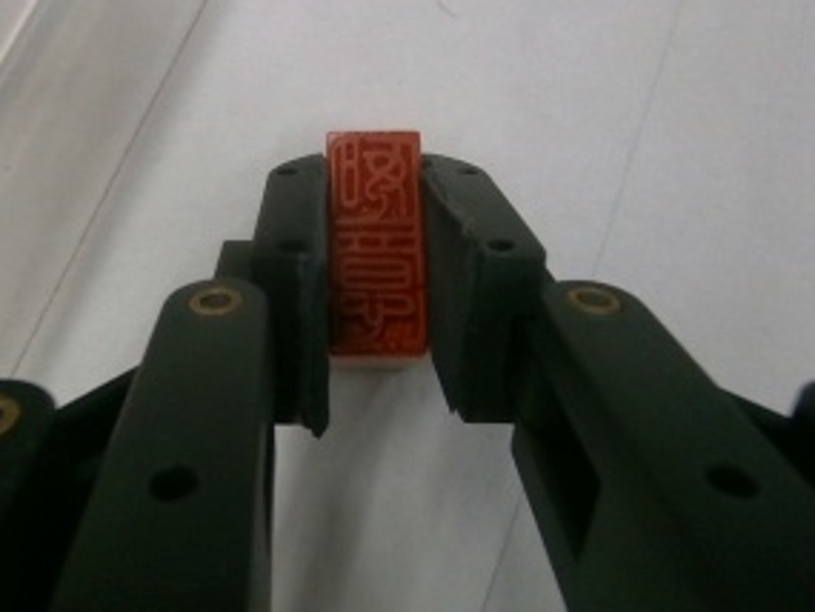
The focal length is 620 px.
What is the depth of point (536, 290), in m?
0.082
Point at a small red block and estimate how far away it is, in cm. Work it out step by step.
Position in the image: (376, 247)
Edge pixels: (374, 131), (380, 354)
Size in the image = sqrt((380 - 374)**2 + (354 - 131)**2) = 223 px
Physical size ~ 3.8 cm
Depth = focal length * physical size / size in the image = 620 * 3.8 / 223 = 10.6 cm
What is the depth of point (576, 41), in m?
0.124
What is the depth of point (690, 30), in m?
0.123
